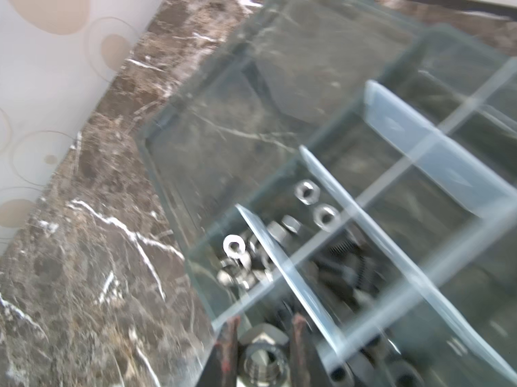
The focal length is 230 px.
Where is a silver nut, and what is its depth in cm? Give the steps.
Location: (306, 190)
Endpoints: (298, 183), (317, 201)
Apparent span = sqrt((317 - 298)^2 + (201 - 183)^2) = 26 px
Physical span ≈ 2.6 cm
Depth = focal length * physical span / apparent span = 230 * 2.6 / 26 = 23.0 cm
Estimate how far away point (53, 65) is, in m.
0.372
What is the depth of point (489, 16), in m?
0.229
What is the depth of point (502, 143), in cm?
19.4
